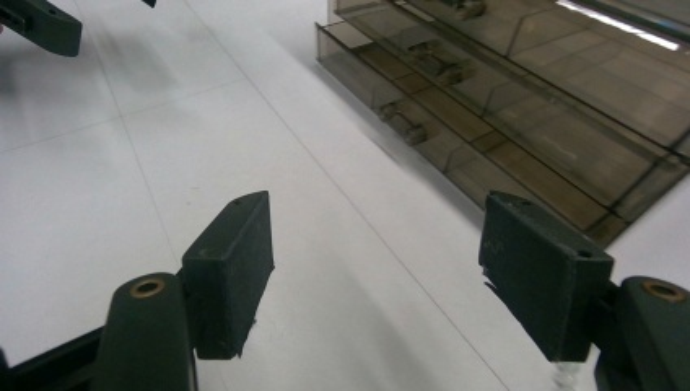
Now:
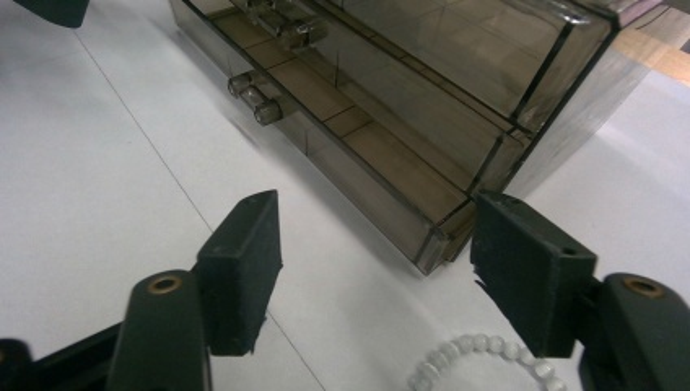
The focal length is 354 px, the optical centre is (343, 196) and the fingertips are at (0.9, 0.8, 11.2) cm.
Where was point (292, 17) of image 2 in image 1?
[446, 59]
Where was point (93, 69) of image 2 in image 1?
[255, 93]
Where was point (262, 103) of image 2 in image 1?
[411, 127]
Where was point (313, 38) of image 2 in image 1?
[466, 76]
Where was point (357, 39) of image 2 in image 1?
[513, 79]
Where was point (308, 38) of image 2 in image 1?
[461, 76]
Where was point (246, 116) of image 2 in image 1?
[386, 137]
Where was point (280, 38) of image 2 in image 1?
[439, 76]
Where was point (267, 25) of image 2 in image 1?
[428, 67]
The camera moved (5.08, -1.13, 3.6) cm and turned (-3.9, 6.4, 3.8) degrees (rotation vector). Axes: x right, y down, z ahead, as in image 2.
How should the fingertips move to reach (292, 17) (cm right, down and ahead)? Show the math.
In image 1: (446, 59)
Lens distortion: small
Corrected for the turn = (446, 59) rotated by (3.9, -6.4, -3.8) degrees = (397, 29)
Shift in x = 397 - 292 = 105 px
Pixels from centre = 397 - 343 = 54 px
Depth = (focal length * move right - pixels from centre * move ahead) / shift = (354 * 5.08 - 54 * 3.6) / 105 = (1798.32 - 194.4) / 105 = 1603.92 / 105 = 15.3 cm
Right of the camera = (x - centre x) * depth / focal length = (292 - 343) * 15.3 / 354 = -2.2 cm
Down from the camera = (y - centre y) * depth / focal length = (17 - 196) * 15.3 / 354 = -7.7 cm
Offset = (right, down, depth) - fingertips = (-2.2, -7.7, 15.3) - (0.9, 0.8, 11.2) = (-3.1, -8.5, 4.1) cm
Between the fingers? no
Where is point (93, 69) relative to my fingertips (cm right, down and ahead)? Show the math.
In image 1: (255, 93)
Lens distortion: small
Corrected for the turn = (255, 93) rotated by (3.9, -6.4, -3.8) degrees = (201, 70)
Shift in x = 201 - 93 = 108 px
Pixels from centre = 201 - 343 = -142 px
Depth = (focal length * move right - pixels from centre * move ahead) / shift = (354 * 5.08 - (-142) * 3.6) / 108 = (1798.32 - (-511.2)) / 108 = 2309.52 / 108 = 21.4 cm
Right of the camera ≈ -15.3 cm
Down from the camera ≈ -7.7 cm
Offset = (right, down, depth) - fingertips = (-15.3, -7.7, 21.4) - (0.9, 0.8, 11.2) = (-16.2, -8.5, 10.2) cm
Between the fingers? no
